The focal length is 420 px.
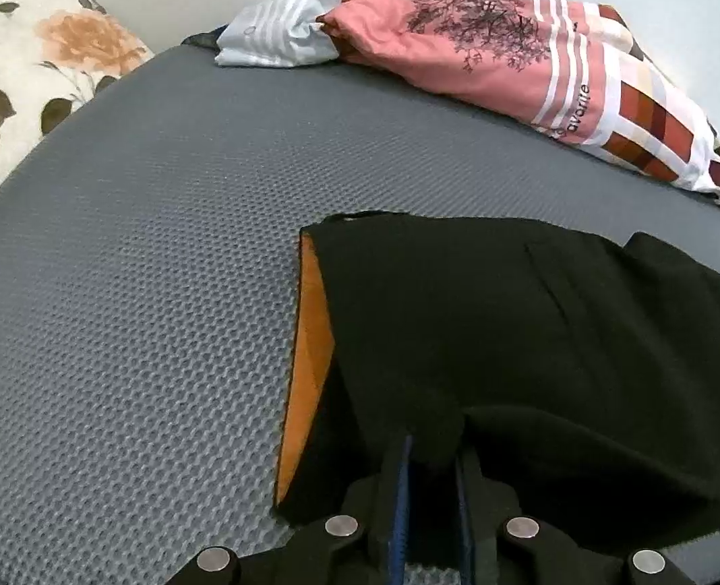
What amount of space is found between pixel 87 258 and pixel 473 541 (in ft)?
0.807

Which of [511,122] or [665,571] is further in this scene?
[511,122]

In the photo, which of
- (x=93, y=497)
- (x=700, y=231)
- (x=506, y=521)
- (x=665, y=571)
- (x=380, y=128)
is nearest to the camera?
(x=665, y=571)

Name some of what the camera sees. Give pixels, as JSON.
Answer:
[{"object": "grey honeycomb-mesh mattress", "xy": [124, 300]}]

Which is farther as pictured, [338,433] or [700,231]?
[700,231]

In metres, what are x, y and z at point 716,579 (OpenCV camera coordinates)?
(0.200, 0.163, 0.127)

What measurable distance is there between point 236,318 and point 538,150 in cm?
38.1

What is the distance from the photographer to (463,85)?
422mm

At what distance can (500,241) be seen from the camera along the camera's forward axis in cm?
23.0

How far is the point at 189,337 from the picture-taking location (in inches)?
7.52

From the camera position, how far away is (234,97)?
0.371 meters

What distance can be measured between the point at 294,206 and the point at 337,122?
13.8 centimetres

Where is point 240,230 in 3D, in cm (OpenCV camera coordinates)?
(-7.3, -3.8, 24.5)

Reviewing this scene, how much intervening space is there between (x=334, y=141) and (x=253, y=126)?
0.073 m

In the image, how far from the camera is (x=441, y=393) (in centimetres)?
15.6

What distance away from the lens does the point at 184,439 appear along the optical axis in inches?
6.18

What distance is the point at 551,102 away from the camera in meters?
0.410

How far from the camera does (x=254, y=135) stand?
12.75 inches
